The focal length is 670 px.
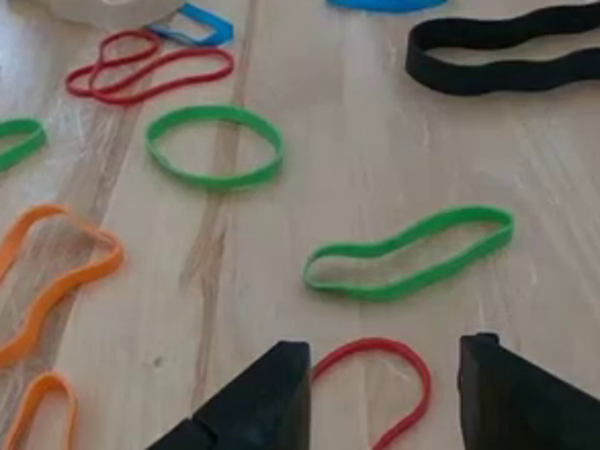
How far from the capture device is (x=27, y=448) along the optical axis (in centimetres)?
18.4

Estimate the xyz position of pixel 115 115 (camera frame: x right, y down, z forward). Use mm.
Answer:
(-85, -50, 311)

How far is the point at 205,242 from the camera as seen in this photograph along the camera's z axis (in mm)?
242

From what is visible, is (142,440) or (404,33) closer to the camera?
(142,440)

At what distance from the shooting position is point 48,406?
0.194 metres

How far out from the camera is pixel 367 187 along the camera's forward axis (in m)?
0.261

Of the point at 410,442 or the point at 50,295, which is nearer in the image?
the point at 410,442

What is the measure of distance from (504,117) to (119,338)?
188 mm

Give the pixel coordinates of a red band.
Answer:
(367, 414)

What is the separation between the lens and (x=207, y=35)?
1.208ft

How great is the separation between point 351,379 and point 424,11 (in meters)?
0.253

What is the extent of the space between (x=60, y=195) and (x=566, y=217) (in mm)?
196

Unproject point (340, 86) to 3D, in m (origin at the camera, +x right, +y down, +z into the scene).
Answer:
(0.020, -0.066, 0.319)

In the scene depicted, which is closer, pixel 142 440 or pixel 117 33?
pixel 142 440

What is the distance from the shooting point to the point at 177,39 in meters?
0.364

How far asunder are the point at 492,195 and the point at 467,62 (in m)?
0.104

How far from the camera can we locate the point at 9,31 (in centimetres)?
38.6

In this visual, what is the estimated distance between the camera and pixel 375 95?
31.1cm
